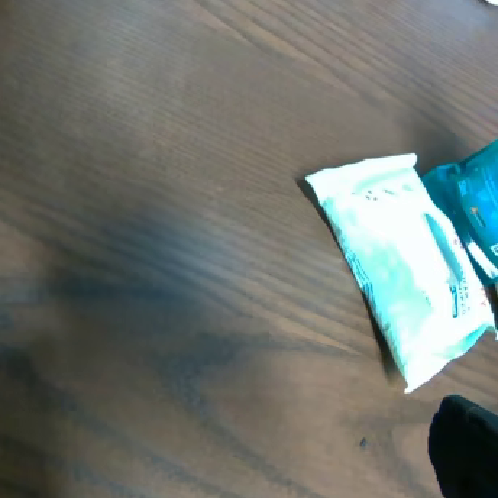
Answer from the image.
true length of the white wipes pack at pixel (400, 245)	11.4 cm
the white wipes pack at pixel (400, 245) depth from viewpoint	24.0 cm
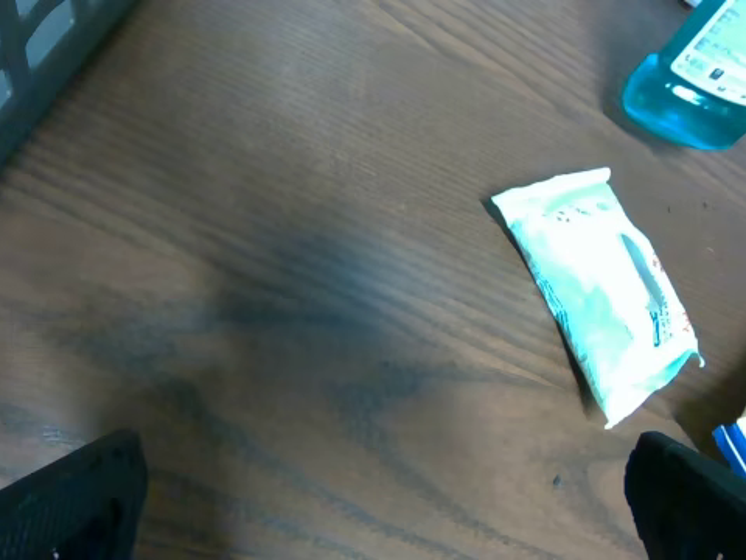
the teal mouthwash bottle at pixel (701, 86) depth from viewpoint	29.2 cm
